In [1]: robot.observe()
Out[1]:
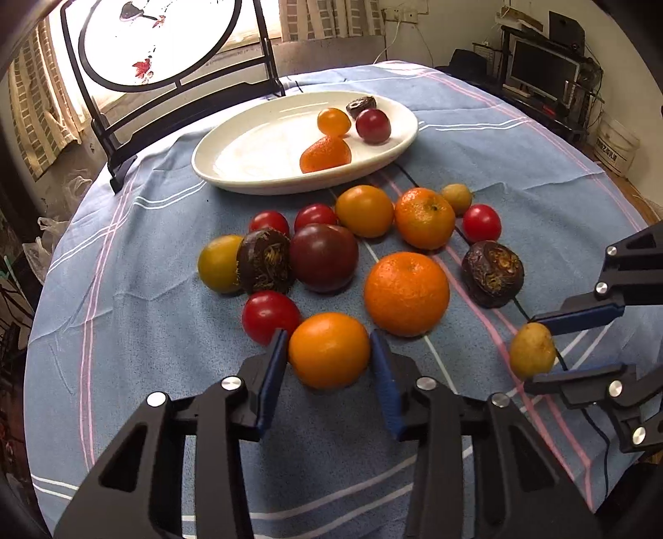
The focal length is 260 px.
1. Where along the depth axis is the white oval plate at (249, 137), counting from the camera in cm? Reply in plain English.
Approximately 29.7 centimetres.
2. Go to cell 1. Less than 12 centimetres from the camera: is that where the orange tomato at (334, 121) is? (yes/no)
No.
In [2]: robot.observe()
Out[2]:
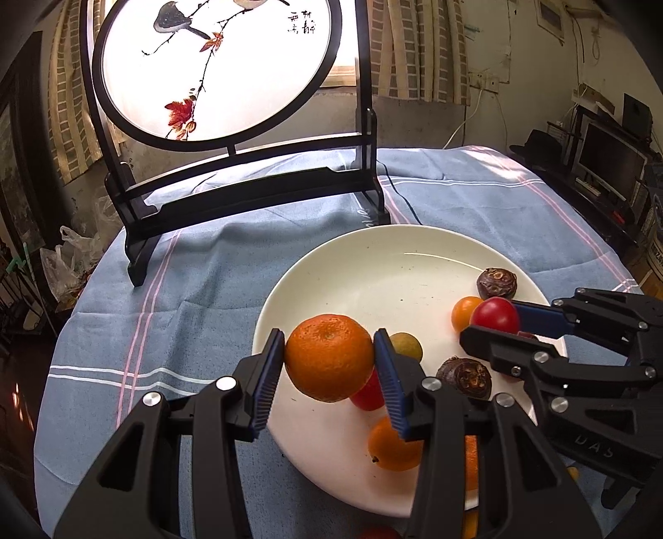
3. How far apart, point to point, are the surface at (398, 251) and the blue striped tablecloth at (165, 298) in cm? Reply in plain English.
Straight line: 26.2 centimetres.
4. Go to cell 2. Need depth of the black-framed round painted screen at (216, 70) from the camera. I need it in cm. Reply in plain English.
Looks like 19.7 centimetres.
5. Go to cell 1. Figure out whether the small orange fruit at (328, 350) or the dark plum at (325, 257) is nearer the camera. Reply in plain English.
The nearer one is the small orange fruit.
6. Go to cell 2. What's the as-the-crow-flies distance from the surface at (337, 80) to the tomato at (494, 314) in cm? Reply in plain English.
Just about 97.4 centimetres.
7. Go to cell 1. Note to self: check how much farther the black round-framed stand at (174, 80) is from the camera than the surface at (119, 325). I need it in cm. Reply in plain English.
Looks like 13.9 centimetres.
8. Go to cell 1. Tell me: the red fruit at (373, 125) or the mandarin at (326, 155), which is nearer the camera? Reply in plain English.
That would be the mandarin.
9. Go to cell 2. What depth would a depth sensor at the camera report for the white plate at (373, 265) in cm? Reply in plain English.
The depth is 24.9 centimetres.
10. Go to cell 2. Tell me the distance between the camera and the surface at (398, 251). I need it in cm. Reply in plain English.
Its depth is about 25.5 centimetres.
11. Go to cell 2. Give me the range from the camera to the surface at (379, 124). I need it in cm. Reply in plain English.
Roughly 89.8 centimetres.
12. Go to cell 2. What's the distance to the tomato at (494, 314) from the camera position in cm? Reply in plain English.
Approximately 13.4 centimetres.
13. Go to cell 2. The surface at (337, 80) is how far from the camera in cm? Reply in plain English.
75.5 centimetres.
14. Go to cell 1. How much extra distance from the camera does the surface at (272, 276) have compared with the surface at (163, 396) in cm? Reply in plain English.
I'd say 7.8 centimetres.
